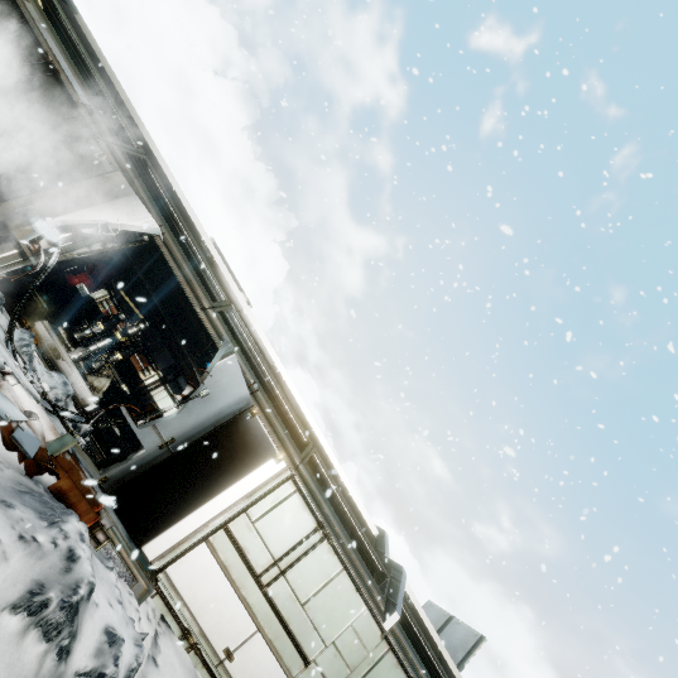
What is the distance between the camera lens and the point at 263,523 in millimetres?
7076

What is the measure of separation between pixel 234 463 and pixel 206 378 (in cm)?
177

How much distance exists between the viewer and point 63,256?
23.1ft

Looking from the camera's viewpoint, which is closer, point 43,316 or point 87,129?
point 87,129

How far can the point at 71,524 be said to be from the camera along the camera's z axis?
147 inches

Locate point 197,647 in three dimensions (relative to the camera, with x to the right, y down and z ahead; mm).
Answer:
(-2300, 4989, 6301)

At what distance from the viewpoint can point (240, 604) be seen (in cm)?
667

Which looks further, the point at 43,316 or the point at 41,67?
the point at 43,316

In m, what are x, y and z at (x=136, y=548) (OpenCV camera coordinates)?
(-3.16, 3.27, 6.14)

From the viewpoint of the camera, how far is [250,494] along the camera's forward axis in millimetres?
7235

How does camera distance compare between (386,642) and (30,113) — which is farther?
(386,642)

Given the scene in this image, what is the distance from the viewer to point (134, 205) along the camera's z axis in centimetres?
690

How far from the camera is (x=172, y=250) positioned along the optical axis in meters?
7.91

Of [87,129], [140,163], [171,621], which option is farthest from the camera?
[140,163]

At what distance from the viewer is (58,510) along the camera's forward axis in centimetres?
384

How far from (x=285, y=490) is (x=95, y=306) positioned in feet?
36.7

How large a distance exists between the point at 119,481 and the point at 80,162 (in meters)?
5.59

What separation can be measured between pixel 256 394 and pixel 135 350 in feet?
23.6

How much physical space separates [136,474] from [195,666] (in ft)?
10.5

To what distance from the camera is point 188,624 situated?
6319 millimetres

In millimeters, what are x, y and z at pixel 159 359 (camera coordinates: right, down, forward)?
(-6565, 774, 14714)

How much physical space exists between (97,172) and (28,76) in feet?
5.81

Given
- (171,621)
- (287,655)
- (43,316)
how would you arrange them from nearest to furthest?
(171,621), (287,655), (43,316)
